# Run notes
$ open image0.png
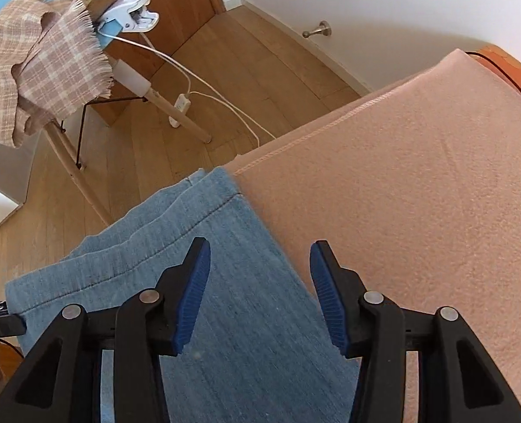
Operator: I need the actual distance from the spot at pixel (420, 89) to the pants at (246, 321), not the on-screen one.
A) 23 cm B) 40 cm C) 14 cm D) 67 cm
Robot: A
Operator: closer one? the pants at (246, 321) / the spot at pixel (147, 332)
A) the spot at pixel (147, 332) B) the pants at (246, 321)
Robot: A
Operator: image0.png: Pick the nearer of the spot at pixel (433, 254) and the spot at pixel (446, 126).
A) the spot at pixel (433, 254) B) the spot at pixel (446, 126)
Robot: A
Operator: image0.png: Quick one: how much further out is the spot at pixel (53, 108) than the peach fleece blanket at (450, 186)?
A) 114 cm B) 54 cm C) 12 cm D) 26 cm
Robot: C
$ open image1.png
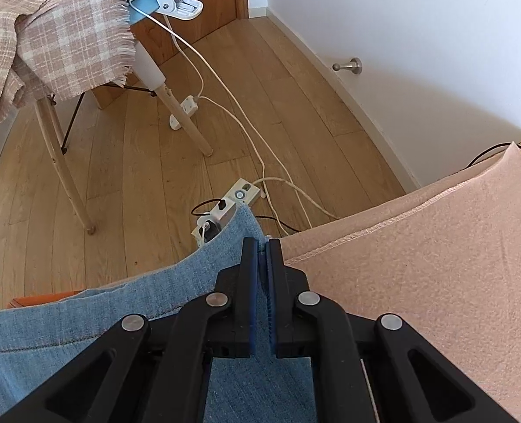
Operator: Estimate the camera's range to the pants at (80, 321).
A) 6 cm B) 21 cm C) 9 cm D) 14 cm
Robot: D
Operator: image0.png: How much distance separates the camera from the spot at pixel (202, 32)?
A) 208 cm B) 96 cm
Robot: B
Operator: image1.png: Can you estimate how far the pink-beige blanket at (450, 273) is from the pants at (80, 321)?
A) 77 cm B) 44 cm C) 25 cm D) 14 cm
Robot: C
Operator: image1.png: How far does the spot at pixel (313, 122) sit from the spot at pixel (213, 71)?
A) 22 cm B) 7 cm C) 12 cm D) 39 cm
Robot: D
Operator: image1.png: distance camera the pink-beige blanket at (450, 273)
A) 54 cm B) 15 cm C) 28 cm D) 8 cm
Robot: B
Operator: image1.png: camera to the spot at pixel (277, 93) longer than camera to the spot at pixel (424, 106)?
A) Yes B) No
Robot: A
